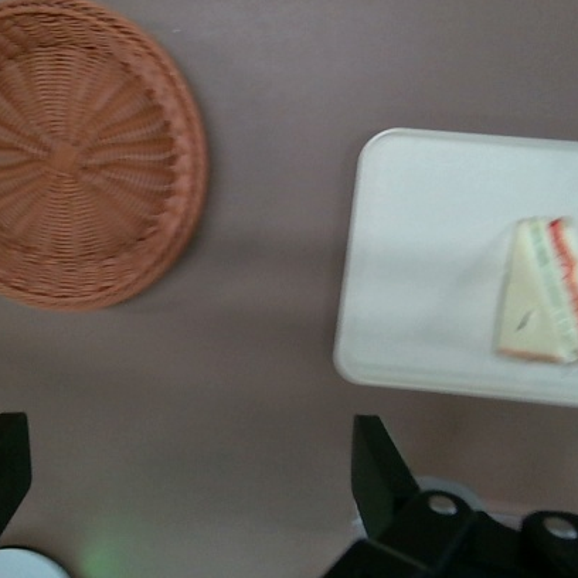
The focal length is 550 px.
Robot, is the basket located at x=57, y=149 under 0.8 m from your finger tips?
Yes.

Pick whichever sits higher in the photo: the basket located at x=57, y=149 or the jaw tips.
The basket located at x=57, y=149.

